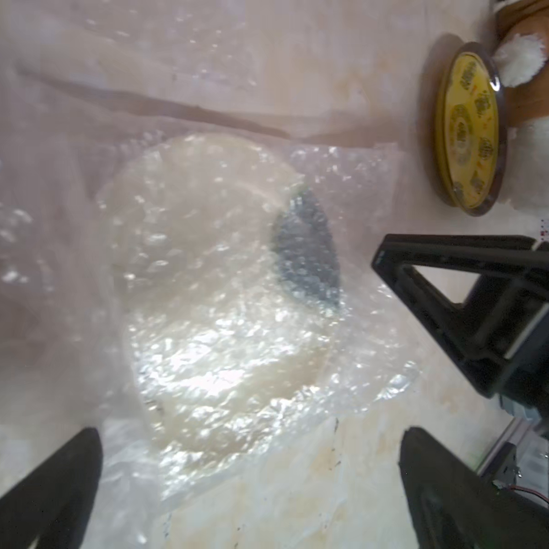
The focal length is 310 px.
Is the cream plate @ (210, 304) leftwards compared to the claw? yes
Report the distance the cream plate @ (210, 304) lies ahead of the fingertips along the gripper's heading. 7.6 centimetres
